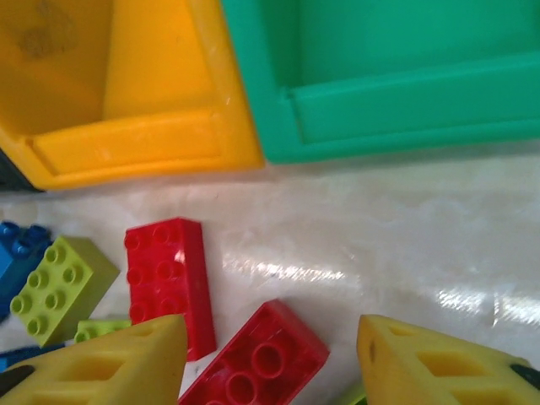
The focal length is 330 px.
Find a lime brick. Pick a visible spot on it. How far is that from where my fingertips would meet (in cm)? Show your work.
Where the fingertips would meet: at (272, 331), depth: about 9.3 cm
Lime brick: at (59, 287), depth: about 16.8 cm
Ahead = object depth - fingertip depth = 16.8 - 9.3 = 7.5 cm
Right of the fingertips: about -10.8 cm
Down from the fingertips: about 0.6 cm
Total distance = sqrt(ahead^2 + right^2 + down^2) = sqrt(7.5^2 + (-10.8)^2 + 0.6^2) = 13.2 cm
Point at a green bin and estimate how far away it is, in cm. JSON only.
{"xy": [405, 118], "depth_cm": 11.3}
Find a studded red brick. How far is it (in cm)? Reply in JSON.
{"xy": [169, 278], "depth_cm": 14.9}
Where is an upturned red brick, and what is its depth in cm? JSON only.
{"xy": [257, 363], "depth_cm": 12.9}
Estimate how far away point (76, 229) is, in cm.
19.5
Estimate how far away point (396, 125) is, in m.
0.114
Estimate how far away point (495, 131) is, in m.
0.109
